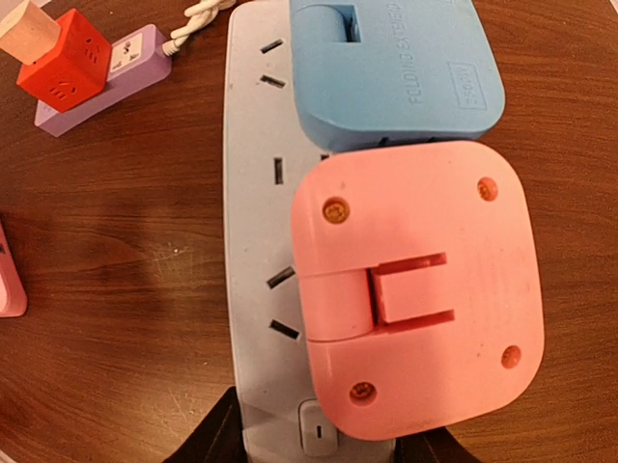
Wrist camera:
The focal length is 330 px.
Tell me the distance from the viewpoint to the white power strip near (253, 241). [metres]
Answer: 0.085 meters
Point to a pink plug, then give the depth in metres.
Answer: (415, 299), 0.064 meters
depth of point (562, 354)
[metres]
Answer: 0.170 meters
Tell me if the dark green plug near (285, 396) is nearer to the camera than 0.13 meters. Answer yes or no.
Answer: not in frame
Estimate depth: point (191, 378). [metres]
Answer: 0.204 meters
